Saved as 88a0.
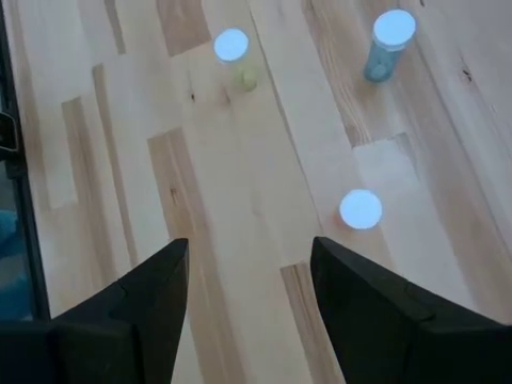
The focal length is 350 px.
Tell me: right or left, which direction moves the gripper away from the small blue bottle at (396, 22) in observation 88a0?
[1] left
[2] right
[1]
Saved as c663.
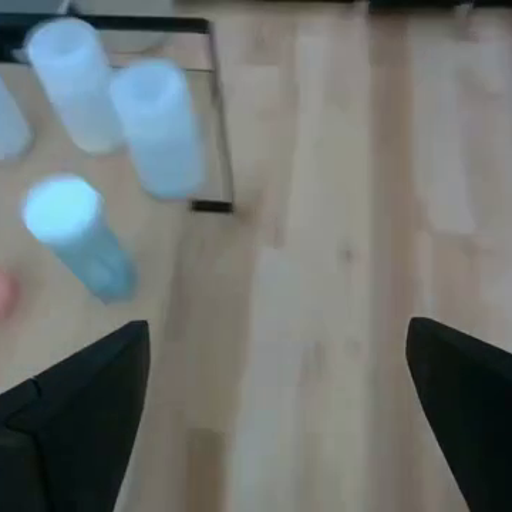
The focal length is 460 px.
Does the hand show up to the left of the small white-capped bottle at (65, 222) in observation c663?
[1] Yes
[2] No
[2]
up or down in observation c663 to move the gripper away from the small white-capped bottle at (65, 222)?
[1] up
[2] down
[2]
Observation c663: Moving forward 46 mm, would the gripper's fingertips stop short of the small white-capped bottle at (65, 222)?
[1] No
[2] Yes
[2]
